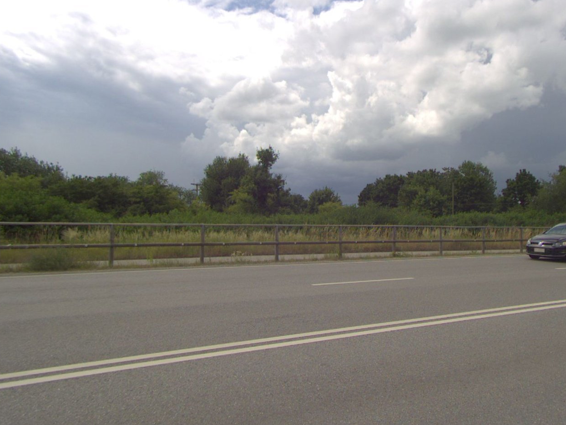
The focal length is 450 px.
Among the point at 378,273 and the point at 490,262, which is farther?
the point at 490,262

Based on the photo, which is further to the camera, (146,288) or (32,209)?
(32,209)

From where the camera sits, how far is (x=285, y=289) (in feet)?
27.8

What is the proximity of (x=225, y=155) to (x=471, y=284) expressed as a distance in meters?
54.0

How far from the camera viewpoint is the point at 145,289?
8433mm

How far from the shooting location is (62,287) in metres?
8.52

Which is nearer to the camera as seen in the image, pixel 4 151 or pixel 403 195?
pixel 4 151

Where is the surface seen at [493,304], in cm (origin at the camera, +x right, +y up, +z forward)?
(358, -149, 748)

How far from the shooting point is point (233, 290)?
8453 mm

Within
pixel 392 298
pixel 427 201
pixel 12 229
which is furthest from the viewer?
pixel 427 201

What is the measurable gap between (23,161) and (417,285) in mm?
45910

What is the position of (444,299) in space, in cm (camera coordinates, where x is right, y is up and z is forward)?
(285, -147, 780)

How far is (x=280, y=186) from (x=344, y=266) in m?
30.9

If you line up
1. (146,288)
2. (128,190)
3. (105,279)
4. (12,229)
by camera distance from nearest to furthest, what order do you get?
1. (146,288)
2. (105,279)
3. (12,229)
4. (128,190)

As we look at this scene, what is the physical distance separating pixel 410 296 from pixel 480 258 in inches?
348

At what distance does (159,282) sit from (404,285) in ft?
16.6

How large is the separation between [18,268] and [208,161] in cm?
5235

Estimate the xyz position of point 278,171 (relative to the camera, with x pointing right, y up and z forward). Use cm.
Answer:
(-40, 363, 4162)

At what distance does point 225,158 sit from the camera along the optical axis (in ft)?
202

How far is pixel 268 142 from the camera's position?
41604 mm

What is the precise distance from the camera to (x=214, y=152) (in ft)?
207

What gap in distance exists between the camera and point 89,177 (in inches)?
1433

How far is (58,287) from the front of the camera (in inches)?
329
